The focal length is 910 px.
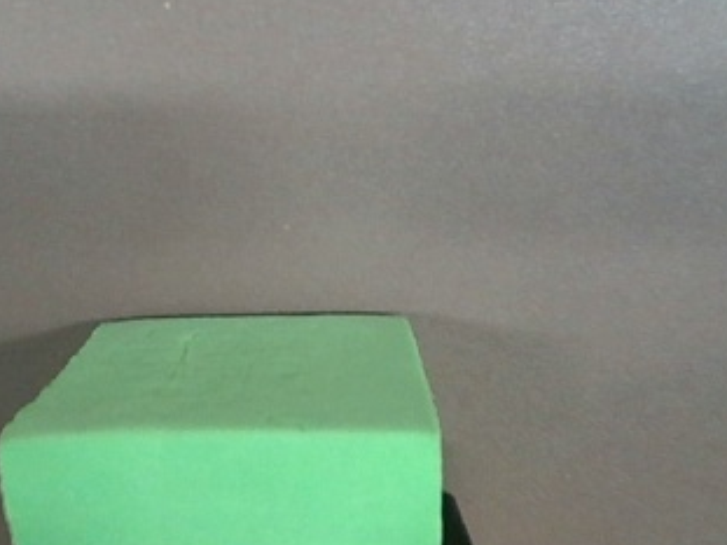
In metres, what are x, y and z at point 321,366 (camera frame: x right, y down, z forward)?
(-0.007, 0.015, 0.149)

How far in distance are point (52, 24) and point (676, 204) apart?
123 mm

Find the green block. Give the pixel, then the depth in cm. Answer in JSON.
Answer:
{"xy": [223, 506], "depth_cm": 12.3}

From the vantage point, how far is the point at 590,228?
0.177 m

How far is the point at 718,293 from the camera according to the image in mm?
183

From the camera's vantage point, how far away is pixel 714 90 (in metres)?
0.172

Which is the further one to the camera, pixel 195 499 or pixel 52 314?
pixel 52 314

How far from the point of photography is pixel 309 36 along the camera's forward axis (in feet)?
0.538

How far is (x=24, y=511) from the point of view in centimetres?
12.3

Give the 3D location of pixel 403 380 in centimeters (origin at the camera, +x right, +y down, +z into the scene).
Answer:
(0.6, 1.6, 14.2)

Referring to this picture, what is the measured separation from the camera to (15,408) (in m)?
0.179

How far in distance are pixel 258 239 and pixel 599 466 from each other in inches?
3.31

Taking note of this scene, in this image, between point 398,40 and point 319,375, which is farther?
point 398,40

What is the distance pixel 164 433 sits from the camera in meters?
0.120

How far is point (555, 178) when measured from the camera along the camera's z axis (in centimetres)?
17.4

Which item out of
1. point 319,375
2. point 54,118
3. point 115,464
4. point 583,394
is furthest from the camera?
point 583,394

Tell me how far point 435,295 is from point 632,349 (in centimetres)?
4.1
